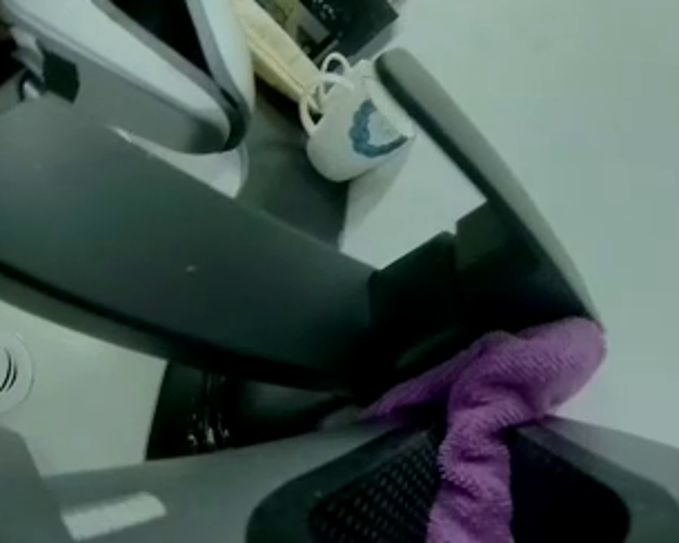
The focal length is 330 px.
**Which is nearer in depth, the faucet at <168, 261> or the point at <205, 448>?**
faucet at <168, 261>

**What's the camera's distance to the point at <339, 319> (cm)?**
10.5

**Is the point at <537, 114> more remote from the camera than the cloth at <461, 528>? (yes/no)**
Yes

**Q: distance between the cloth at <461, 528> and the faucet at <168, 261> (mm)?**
101

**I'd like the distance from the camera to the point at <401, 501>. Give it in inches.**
3.1

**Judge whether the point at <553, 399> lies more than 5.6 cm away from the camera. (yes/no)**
Yes

